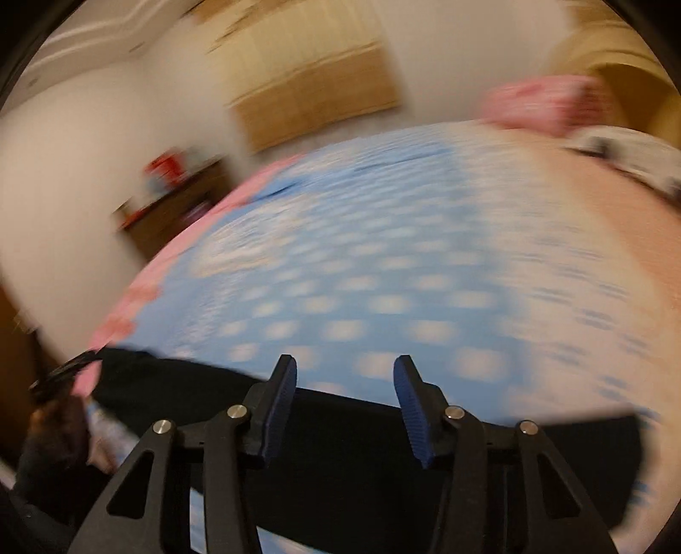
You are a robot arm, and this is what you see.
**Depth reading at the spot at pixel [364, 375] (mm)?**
228 mm

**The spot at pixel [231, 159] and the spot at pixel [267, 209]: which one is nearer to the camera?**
the spot at pixel [267, 209]

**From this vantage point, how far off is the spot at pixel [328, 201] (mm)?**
580 mm

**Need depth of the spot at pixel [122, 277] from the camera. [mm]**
1717 mm

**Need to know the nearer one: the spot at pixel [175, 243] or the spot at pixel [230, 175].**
the spot at pixel [175, 243]

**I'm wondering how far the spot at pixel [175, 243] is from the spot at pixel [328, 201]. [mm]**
579 mm

